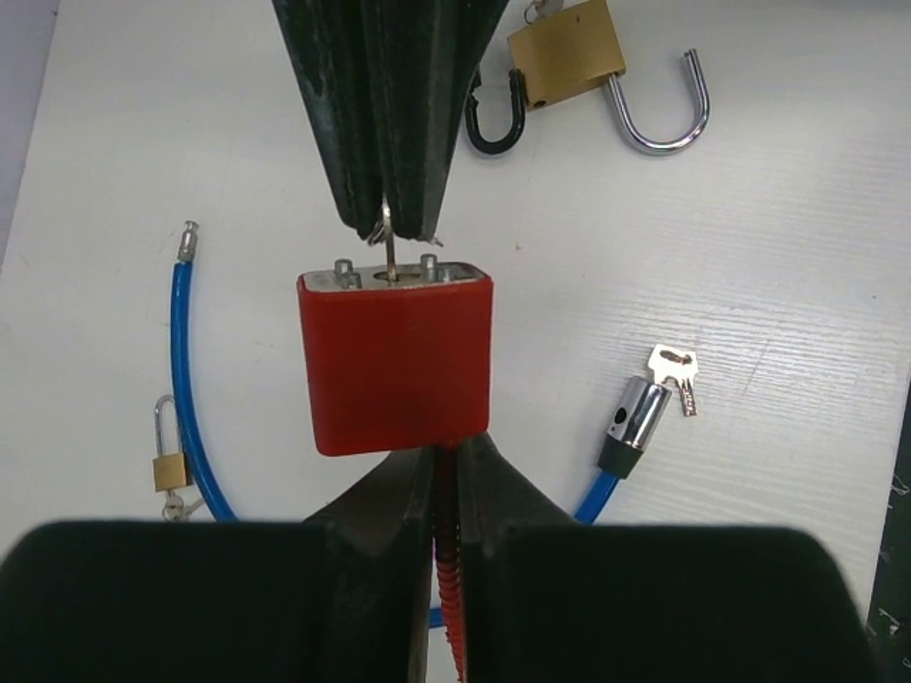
Depth check: which is nearer the camera, the rectangular brass padlock located at column 567, row 53 or the red padlock located at column 396, row 355?
The red padlock.
Could a parallel gripper set to 3 inches close around the red padlock located at column 396, row 355?
Yes.
What is the Euclidean distance between the red padlock located at column 396, row 355 and the rectangular brass padlock located at column 567, row 53?
13.3 inches.
